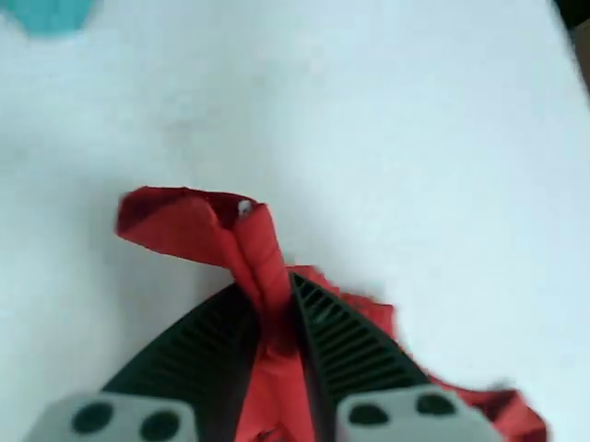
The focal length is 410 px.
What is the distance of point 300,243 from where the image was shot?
24.5 centimetres

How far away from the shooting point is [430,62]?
273 mm

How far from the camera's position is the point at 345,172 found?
0.835 feet

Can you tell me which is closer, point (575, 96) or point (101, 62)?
point (101, 62)

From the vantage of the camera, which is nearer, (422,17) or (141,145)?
(141,145)

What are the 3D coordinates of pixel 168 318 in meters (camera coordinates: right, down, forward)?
(-0.073, 0.052, 0.224)

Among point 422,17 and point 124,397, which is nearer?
point 124,397

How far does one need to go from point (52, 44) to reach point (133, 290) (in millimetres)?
135

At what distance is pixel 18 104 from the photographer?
0.211m

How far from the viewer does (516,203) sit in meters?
0.286

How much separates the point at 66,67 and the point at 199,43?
0.230 ft

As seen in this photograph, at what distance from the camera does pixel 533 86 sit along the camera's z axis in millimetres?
293

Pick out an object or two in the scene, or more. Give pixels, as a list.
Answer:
- red shirt (189, 222)

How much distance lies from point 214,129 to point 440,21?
0.166 meters

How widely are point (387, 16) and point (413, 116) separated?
6.6 centimetres

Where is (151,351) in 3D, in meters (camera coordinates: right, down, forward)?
(-0.034, 0.029, 0.094)

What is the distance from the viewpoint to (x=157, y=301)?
0.223 m

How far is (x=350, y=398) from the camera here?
78mm
